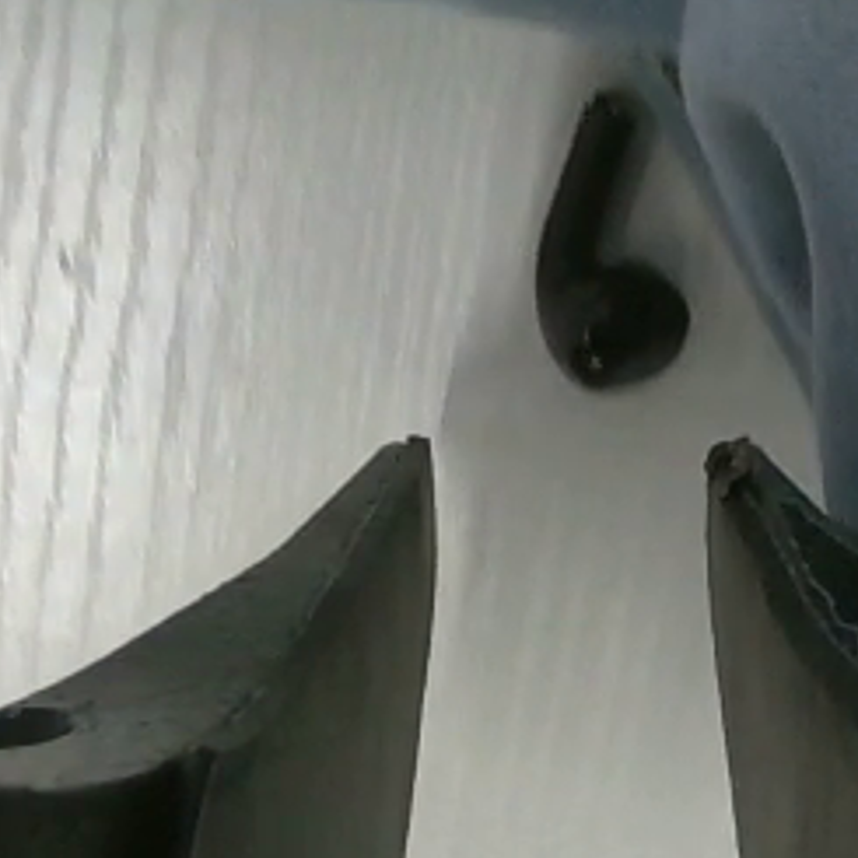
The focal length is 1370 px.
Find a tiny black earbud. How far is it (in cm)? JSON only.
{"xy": [614, 320], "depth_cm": 15.7}
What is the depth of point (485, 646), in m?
0.171
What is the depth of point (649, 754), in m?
0.176
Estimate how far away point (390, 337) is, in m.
0.160
